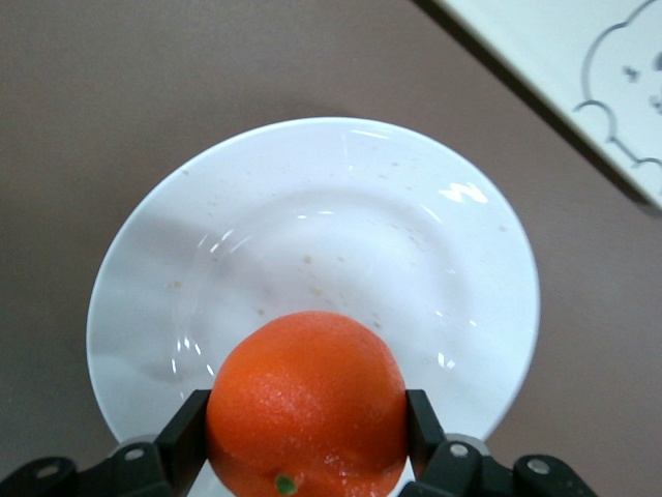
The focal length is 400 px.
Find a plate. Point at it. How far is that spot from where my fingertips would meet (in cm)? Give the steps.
Where the fingertips would meet: pixel (309, 404), depth ≈ 16.4 cm
Plate: pixel (350, 216), depth ≈ 19.6 cm
Forward = object depth - fingertip depth = 19.6 - 16.4 = 3.2 cm
Right of the fingertips ≈ 1.8 cm
Down from the fingertips ≈ -8.0 cm
Total distance = √(forward² + right² + down²) = √(3.2² + 1.8² + (-8.0)²) = 8.8 cm
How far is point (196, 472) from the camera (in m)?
0.136
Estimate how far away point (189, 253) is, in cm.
18.6
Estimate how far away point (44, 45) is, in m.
0.169
